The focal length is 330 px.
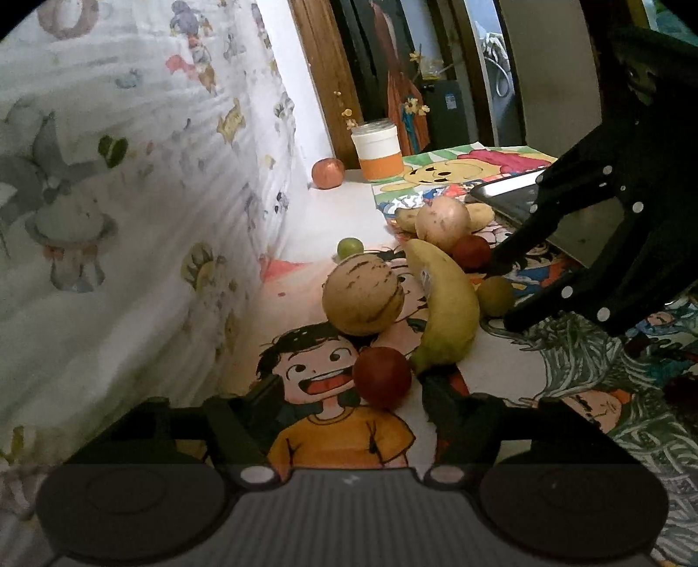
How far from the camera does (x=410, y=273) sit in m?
0.27

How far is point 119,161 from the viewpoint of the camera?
9.7 centimetres

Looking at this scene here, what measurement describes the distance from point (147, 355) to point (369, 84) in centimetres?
93.4

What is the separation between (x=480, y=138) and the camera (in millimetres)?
2185

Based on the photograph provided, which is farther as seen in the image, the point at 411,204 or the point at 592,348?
the point at 411,204

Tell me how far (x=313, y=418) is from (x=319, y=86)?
62.6 cm

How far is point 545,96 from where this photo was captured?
1.09m

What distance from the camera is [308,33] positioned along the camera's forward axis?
474 millimetres

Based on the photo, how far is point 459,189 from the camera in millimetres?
411

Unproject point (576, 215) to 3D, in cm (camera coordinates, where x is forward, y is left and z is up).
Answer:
(29.0, -25.3, 9.8)

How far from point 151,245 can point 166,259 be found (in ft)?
0.04

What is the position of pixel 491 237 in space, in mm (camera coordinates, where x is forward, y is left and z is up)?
(297, -139, 65)

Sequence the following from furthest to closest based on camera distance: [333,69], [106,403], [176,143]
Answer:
[333,69], [176,143], [106,403]

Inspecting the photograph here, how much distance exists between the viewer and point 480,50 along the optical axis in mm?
1724

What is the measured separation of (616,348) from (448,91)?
2.08m

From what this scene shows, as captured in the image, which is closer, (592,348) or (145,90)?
(145,90)

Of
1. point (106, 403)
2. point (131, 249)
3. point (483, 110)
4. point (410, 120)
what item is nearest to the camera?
point (106, 403)

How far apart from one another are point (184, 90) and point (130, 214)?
0.10 meters

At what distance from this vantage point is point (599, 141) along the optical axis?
0.481ft

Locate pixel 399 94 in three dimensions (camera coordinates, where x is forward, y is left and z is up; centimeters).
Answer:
(98.4, -17.0, 74.8)

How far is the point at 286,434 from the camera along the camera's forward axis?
16.0 centimetres

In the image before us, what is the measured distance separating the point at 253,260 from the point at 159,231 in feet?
0.38

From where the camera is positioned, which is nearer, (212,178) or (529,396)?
(529,396)
